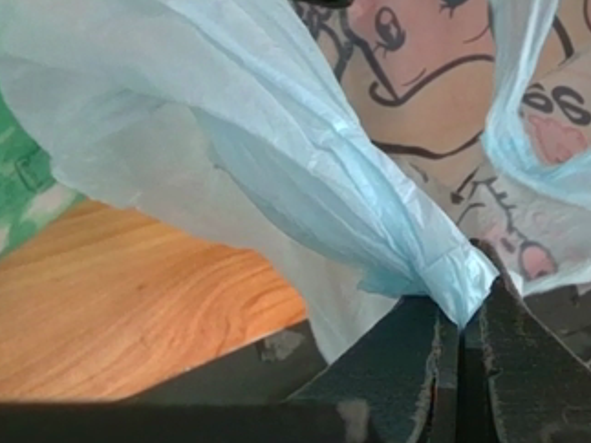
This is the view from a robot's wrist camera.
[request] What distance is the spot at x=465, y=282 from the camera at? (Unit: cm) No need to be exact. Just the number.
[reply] 11
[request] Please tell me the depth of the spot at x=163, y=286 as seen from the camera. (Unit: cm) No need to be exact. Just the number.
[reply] 35
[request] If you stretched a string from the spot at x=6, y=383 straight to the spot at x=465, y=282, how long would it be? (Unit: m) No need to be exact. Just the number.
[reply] 0.25
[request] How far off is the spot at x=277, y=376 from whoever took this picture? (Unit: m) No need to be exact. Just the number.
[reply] 0.38
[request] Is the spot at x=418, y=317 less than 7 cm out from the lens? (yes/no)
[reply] no
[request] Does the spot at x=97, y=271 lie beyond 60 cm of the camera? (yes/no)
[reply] no
